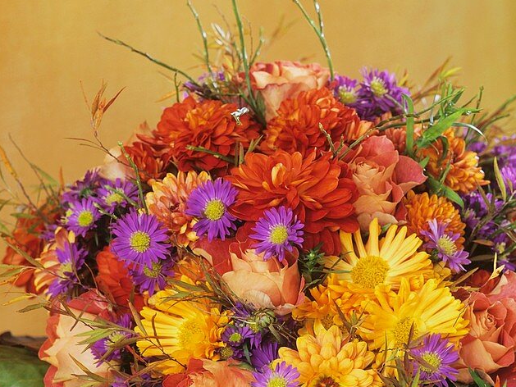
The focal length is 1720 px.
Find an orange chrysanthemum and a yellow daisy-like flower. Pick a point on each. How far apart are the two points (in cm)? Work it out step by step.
Orange chrysanthemum: pixel (299, 193), depth ~ 93.6 cm
Yellow daisy-like flower: pixel (333, 382), depth ~ 94.3 cm
Offset across the image ~ 10.5 cm
Depth offset = 94.3 - 93.6 = 0.7 cm
Straight-line distance = sqrt(offset across the image**2 + depth offset**2) = sqrt(10.5**2 + 0.7**2) = 10.5 cm
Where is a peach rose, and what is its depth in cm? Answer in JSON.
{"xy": [500, 330], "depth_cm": 96.5}
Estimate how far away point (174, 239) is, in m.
0.975
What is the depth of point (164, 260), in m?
0.975
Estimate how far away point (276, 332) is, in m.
0.944
